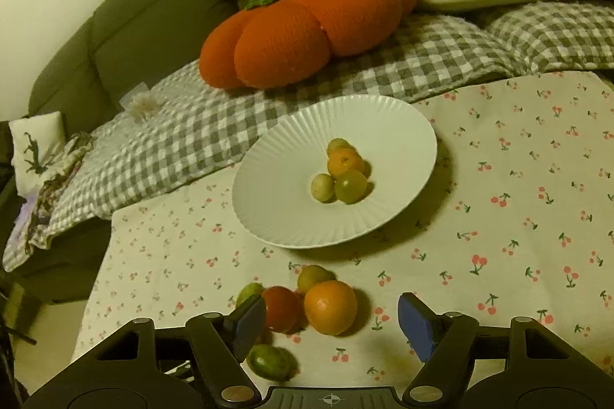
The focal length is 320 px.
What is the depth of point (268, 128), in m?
0.414
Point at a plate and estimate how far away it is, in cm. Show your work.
Pixel: (273, 202)
Opposite edges: (236, 215), (432, 128)
Span in the image = √((432 − 236)² + (215 − 128)²) = 214 px
Physical span ≈ 20.9 cm
Depth = focal length × physical span ÷ span in the image = 320 × 20.9 ÷ 214 = 31.3 cm
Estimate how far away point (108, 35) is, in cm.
77.4
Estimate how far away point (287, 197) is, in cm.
33.9
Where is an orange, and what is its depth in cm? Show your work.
Pixel: (331, 305)
Opposite edges: (324, 281), (338, 334)
Span in the image = √((338 − 324)² + (334 − 281)²) = 55 px
Physical span ≈ 4.1 cm
Depth = focal length × physical span ÷ span in the image = 320 × 4.1 ÷ 55 = 23.9 cm
